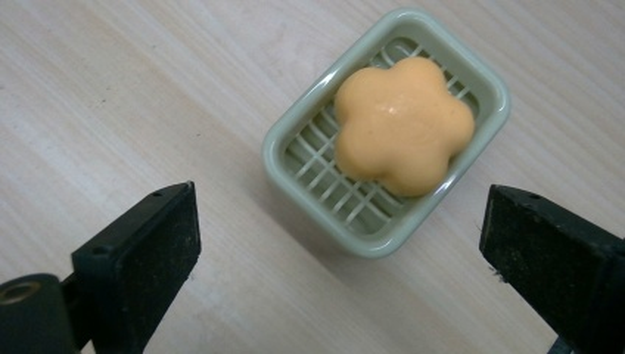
Q: How wide must the gripper open to fit around the orange flower-shaped soap? Answer in inches. Answer in JSON.
A: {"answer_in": 2.4}
Q: I'm wondering whether the pale green slatted soap dish is less wide than 2 inches. Answer in JSON.
A: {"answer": false}
Q: Tell me how far into the scene the pale green slatted soap dish sits, measured from the camera. Answer in inches. Answer in JSON.
A: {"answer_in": 6.9}
